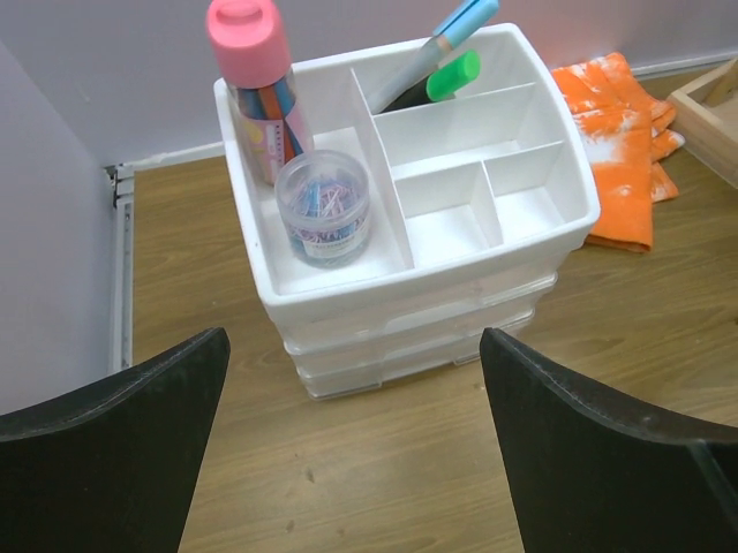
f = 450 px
- Which direction, right or left, do you sweep the pink-capped bottle near (257,72) to get it closer to the gripper, as the camera sees it?
- right
- If a scanner swept across the photo starting from its left edge, which would it reach first, the green-capped marker near (452,76) or the pink-capped bottle near (257,72)?
- the pink-capped bottle
